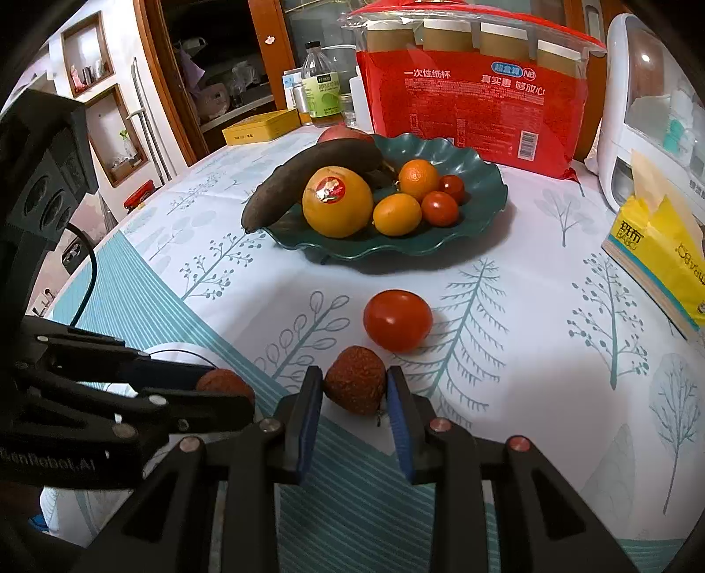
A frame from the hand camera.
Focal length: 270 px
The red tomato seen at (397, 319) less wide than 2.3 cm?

No

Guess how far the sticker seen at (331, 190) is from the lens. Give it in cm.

The depth is 17 cm.

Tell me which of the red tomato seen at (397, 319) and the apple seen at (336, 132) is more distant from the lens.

the apple

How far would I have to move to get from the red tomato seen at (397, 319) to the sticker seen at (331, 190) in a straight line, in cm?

roughly 10 cm

